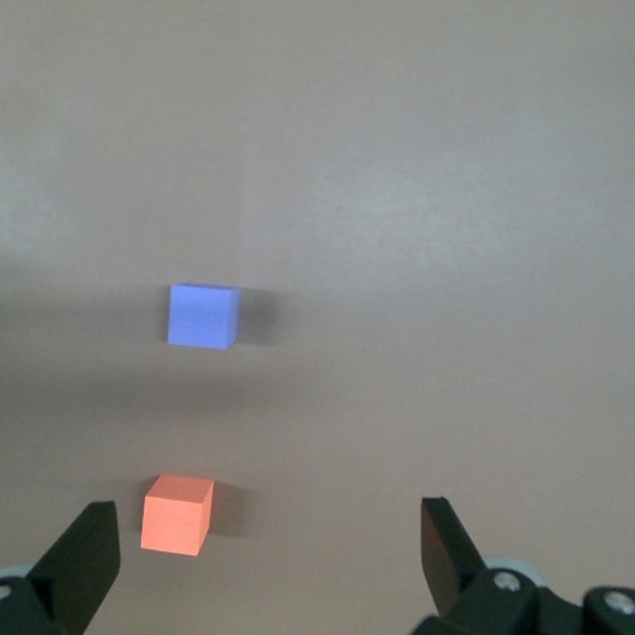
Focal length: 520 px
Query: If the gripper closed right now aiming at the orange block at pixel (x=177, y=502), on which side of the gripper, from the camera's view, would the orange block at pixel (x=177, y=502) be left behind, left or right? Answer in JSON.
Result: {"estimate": "left"}
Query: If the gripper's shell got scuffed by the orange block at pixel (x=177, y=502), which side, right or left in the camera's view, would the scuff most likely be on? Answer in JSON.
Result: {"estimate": "left"}
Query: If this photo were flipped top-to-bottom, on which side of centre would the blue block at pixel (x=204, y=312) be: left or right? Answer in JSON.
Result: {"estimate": "left"}
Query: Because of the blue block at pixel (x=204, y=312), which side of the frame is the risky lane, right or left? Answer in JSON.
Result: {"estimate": "left"}
